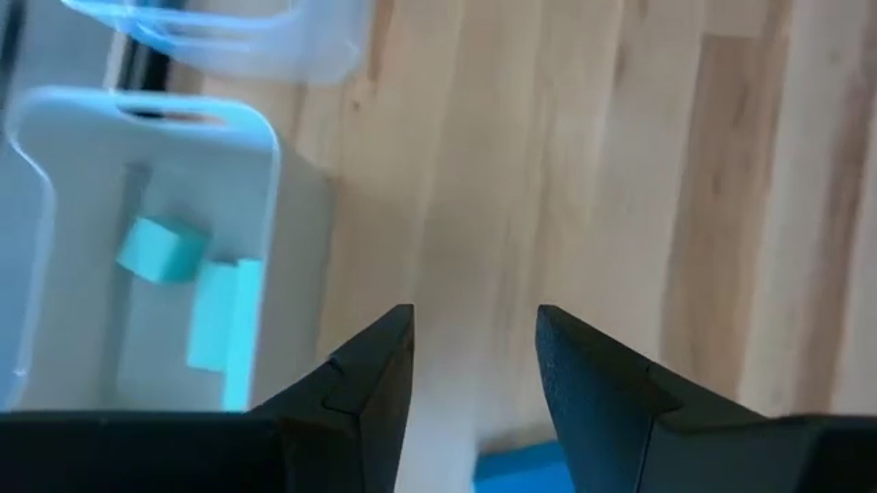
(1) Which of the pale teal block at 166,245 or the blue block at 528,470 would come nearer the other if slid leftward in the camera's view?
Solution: the blue block
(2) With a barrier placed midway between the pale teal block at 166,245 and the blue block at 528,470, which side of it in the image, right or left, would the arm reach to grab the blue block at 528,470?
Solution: right
